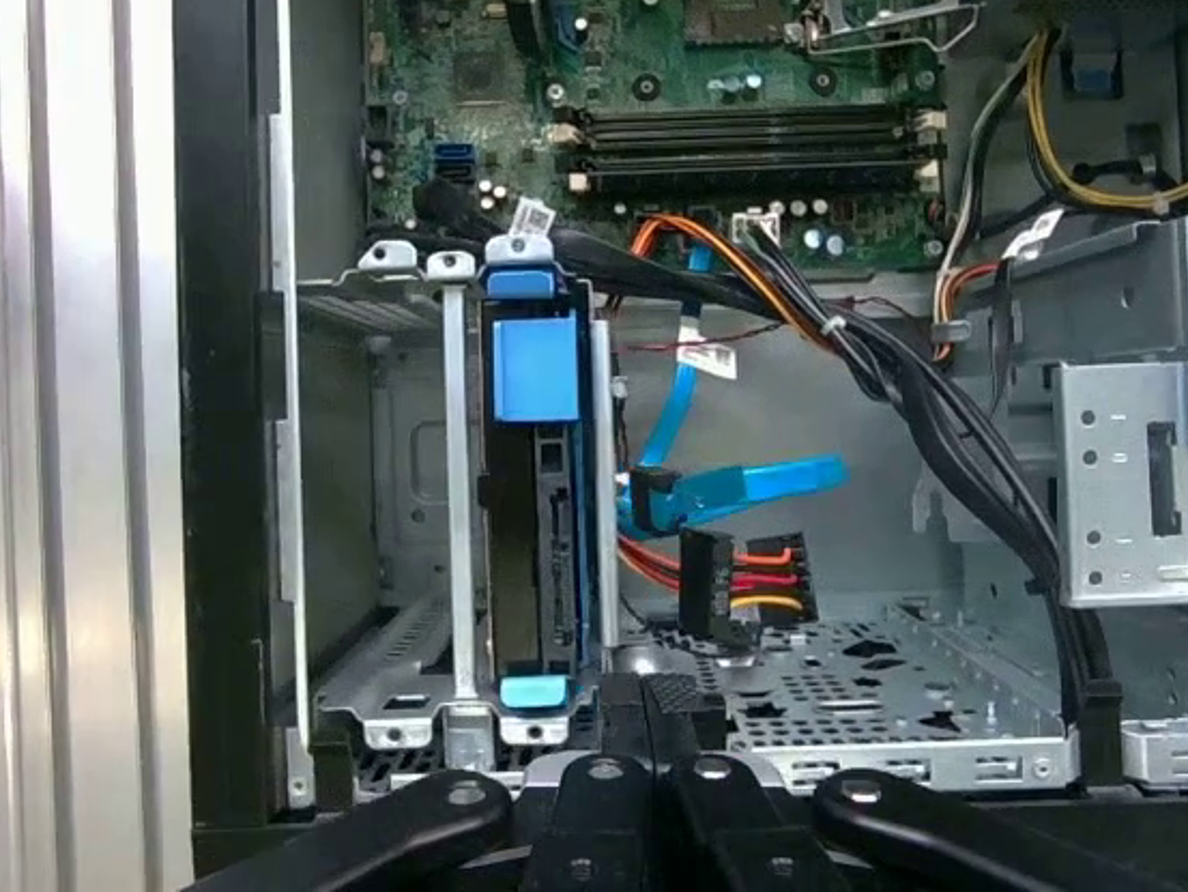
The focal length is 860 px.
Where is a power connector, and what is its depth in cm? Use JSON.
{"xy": [733, 581], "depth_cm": 20.7}
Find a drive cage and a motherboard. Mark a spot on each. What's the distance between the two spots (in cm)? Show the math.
Drive cage: at (400, 484), depth ≈ 37.3 cm
Motherboard: at (765, 11), depth ≈ 36.0 cm
Offset in the image plane ≈ 25.6 cm
Depth offset = 37.3 - 36.0 = 1.3 cm
Total distance = √(offset in the image plane² + depth offset²) = √(25.6² + 1.3²) = 25.6 cm
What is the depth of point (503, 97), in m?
0.36
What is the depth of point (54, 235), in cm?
38.4
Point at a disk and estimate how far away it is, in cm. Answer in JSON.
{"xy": [544, 377], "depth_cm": 21.9}
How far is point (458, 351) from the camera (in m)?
0.22
